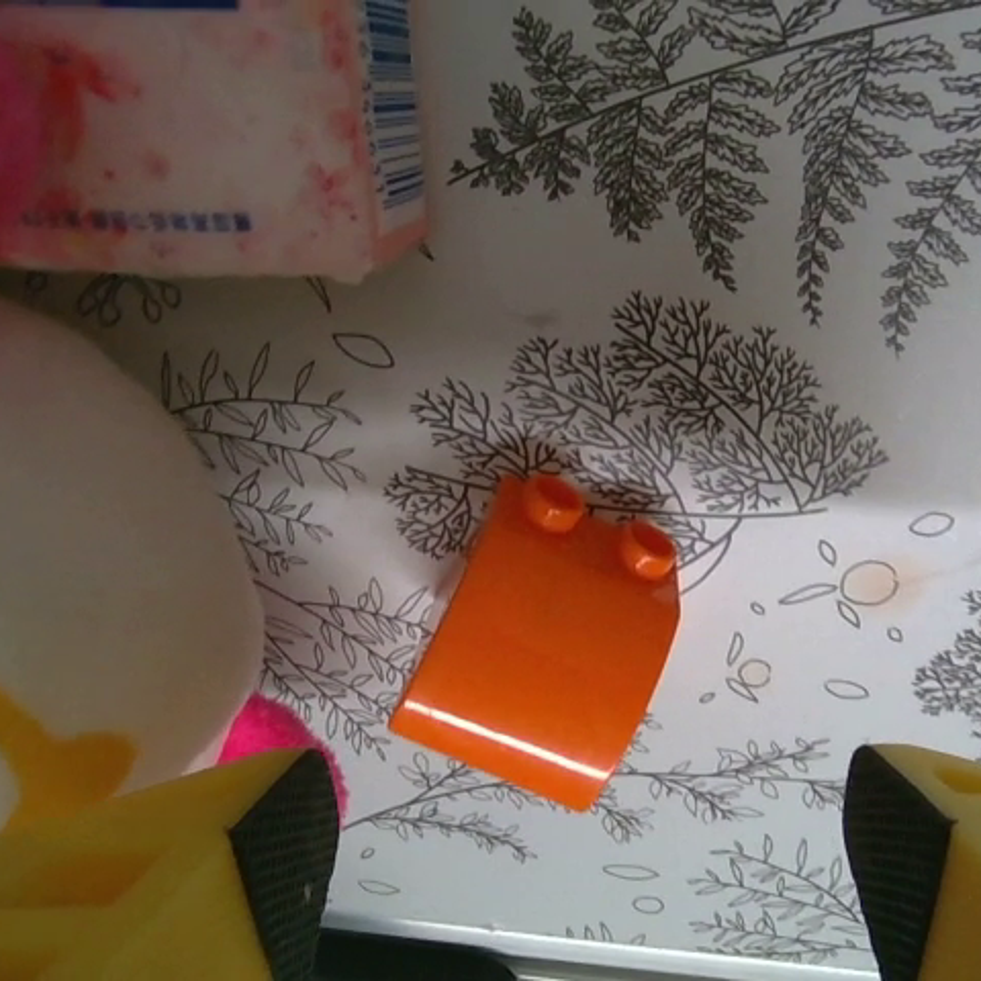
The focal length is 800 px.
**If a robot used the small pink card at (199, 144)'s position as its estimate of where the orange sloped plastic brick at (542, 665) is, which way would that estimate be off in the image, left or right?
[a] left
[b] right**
a

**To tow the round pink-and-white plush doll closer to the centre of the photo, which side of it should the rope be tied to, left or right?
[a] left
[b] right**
b

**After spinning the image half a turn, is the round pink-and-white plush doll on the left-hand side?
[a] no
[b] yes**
a

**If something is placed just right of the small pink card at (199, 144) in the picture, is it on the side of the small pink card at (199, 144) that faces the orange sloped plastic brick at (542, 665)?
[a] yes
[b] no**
a

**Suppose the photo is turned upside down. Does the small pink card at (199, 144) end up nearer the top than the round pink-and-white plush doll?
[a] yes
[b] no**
b

